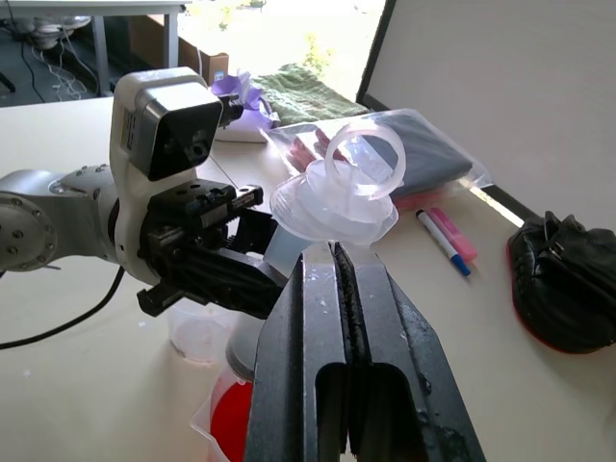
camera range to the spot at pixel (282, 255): 17.0 centimetres
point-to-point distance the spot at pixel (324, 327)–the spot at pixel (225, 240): 14.5 centimetres
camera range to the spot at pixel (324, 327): 6.5 centimetres
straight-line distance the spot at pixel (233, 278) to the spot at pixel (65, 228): 12.5 centimetres
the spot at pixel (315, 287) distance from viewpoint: 7.3 centimetres
